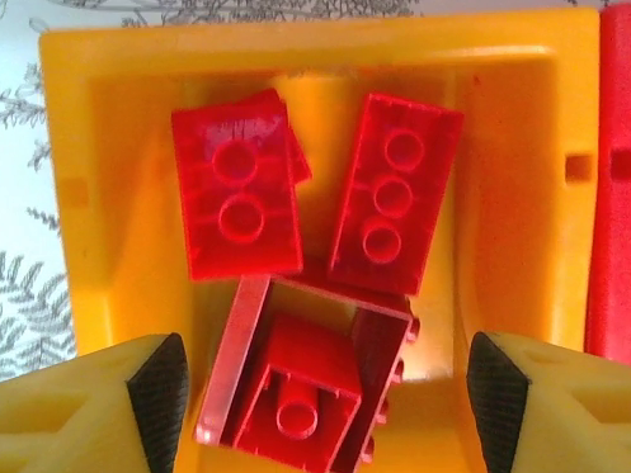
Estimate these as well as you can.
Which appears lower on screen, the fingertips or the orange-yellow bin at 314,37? the fingertips
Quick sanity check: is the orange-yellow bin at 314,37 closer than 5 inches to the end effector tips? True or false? true
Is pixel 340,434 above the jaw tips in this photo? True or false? false
